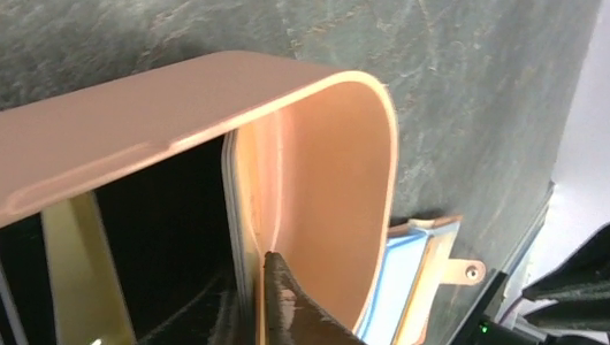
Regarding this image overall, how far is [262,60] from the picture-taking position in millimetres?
134

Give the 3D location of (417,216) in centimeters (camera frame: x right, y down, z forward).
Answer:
(6.9, 2.8, 31.5)

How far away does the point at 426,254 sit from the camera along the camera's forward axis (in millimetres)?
314

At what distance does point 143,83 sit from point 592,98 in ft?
2.312

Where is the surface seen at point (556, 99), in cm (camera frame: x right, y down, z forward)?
(27.0, -7.8, 56.9)

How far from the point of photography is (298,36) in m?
0.165

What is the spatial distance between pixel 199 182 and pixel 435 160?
195 mm

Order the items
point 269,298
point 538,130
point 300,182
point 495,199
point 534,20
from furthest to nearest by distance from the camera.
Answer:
point 538,130, point 495,199, point 534,20, point 300,182, point 269,298

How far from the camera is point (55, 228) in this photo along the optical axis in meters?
0.115

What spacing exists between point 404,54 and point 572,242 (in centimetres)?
69.1

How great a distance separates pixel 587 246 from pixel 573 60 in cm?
31.9

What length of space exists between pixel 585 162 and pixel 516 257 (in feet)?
0.549

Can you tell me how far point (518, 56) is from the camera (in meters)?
0.388

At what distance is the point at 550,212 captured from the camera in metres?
0.796

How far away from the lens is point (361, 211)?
0.581ft

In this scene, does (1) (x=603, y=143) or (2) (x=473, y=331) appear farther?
(1) (x=603, y=143)

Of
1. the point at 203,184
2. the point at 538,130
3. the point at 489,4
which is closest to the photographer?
the point at 203,184

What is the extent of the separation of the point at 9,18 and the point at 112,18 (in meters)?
0.023

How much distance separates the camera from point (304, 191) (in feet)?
0.610

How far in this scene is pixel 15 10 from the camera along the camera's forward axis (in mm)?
92

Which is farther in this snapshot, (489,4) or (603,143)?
(603,143)

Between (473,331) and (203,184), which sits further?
(473,331)

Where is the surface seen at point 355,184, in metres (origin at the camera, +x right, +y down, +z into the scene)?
(0.017, 0.004, 0.175)
